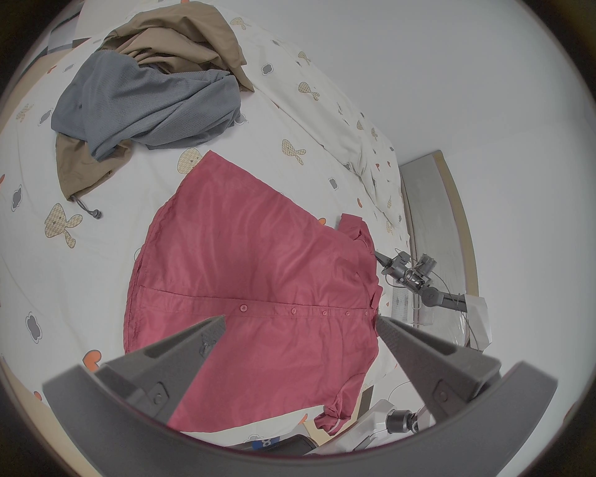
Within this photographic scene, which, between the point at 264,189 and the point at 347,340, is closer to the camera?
the point at 264,189

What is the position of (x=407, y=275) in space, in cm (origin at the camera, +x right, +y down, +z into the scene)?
(34.9, 11.6, 44.8)

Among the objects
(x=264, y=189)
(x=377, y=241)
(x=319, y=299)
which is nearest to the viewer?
(x=264, y=189)

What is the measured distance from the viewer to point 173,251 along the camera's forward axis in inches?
7.75

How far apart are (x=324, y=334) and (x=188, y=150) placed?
0.477m

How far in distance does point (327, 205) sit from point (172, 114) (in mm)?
408

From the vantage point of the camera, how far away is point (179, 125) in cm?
18.2

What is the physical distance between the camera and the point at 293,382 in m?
0.267

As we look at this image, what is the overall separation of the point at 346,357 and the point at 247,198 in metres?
0.471

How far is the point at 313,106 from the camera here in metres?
0.441

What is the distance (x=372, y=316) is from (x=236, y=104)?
0.665 m

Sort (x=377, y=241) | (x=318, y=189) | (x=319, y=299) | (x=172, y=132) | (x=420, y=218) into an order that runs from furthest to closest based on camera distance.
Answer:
(x=420, y=218), (x=377, y=241), (x=318, y=189), (x=319, y=299), (x=172, y=132)

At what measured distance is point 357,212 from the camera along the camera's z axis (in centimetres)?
55.5

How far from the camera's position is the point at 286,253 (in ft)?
1.012

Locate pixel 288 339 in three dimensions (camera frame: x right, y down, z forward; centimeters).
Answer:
(-1.9, 19.7, 28.6)

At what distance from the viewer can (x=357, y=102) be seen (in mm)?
737

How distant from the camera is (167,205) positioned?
19.2 centimetres

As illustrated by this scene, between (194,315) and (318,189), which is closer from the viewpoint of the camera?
(194,315)

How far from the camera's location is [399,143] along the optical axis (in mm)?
987

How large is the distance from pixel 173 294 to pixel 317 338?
303mm

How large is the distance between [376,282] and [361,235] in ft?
0.652

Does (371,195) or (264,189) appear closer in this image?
(264,189)

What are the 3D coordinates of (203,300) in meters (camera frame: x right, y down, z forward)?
(-0.139, 0.091, 0.210)
